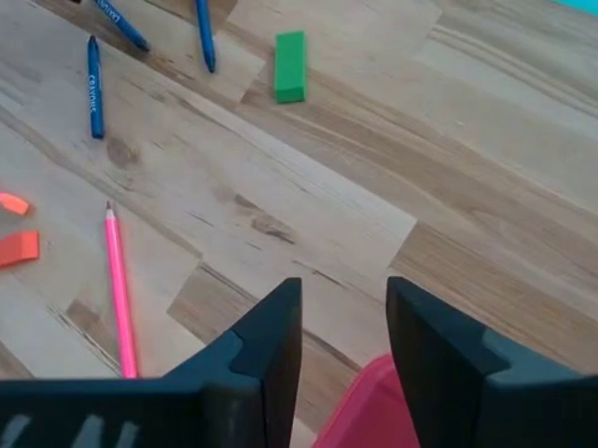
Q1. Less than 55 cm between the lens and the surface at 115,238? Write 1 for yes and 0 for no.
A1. 1

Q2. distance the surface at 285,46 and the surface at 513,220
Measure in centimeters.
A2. about 18.3 cm

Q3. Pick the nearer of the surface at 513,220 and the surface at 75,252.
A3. the surface at 513,220

